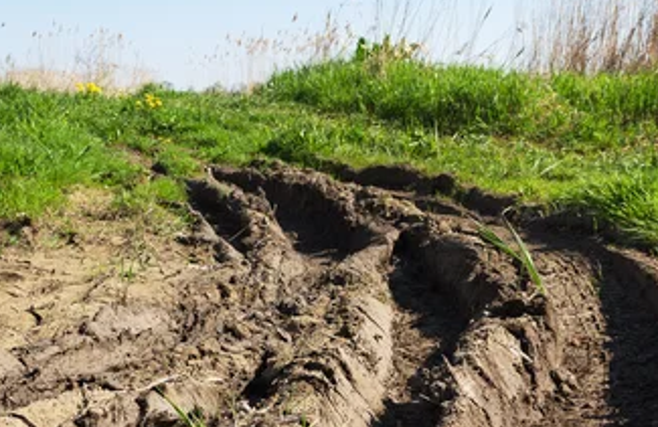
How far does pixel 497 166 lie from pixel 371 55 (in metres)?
4.64

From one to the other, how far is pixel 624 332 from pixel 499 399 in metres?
1.09

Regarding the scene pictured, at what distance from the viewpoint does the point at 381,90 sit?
10.3 metres

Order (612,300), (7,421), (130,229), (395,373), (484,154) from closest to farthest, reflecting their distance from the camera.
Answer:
(7,421)
(395,373)
(612,300)
(130,229)
(484,154)

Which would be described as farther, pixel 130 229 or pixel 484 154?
pixel 484 154

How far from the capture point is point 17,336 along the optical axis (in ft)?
13.3

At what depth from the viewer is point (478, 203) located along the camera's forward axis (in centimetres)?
650

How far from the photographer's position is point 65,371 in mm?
3781

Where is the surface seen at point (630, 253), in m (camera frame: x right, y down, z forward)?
(1.66, 0.22, 5.24)

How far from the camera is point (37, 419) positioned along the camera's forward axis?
3.31 meters

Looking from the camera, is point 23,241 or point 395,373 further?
point 23,241

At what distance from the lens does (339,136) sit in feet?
28.4

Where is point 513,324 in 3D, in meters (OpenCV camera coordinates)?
(0.80, 0.49, 4.12)

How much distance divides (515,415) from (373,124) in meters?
6.08

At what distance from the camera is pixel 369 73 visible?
11.0 meters

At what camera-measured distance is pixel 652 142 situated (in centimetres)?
805

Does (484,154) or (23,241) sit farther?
(484,154)

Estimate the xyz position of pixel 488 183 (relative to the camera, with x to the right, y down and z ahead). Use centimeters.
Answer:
(115, -22, 683)

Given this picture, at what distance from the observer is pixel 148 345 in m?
4.16

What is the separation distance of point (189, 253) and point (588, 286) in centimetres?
226

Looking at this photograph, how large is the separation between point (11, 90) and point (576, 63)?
250 inches

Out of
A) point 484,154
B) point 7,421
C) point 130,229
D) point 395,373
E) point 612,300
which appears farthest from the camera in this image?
point 484,154

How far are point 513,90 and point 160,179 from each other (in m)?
3.58
